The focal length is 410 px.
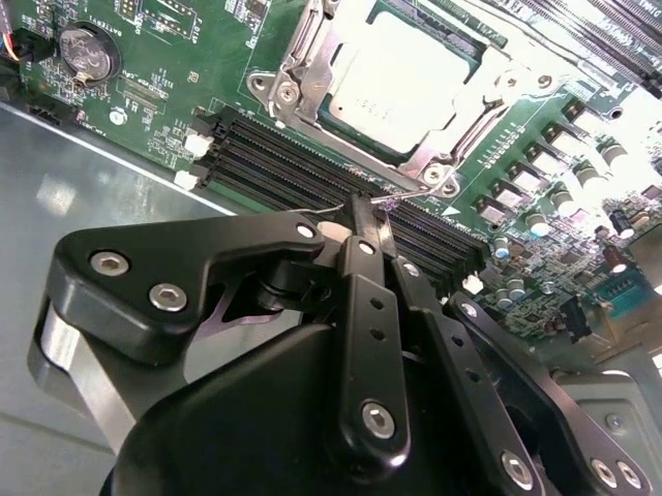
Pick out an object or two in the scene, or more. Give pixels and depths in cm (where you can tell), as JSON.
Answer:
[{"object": "cpu cover", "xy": [298, 57], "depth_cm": 15.1}, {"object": "thin wire locking lever", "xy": [416, 194]}]

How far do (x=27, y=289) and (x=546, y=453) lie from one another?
16.2 cm

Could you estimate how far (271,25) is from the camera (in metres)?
0.15

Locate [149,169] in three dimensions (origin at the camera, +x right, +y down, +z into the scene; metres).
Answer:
(-0.087, -0.037, 0.197)

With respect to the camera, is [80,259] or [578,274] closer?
[80,259]

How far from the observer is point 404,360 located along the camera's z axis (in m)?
0.09

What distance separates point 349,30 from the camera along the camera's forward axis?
0.14 meters

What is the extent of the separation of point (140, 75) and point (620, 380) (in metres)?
0.26

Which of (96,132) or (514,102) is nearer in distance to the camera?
(514,102)

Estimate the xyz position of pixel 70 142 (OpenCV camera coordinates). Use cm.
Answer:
(-11.9, -4.8, 18.7)

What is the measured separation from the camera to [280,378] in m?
0.07

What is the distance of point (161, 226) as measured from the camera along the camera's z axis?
0.286ft

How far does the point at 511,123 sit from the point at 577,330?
118 millimetres

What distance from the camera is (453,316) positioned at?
0.12 m

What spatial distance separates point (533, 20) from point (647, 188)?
0.303 feet

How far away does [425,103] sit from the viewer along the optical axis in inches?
6.09

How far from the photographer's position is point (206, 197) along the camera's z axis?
0.667ft

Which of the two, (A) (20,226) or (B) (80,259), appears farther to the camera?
(A) (20,226)
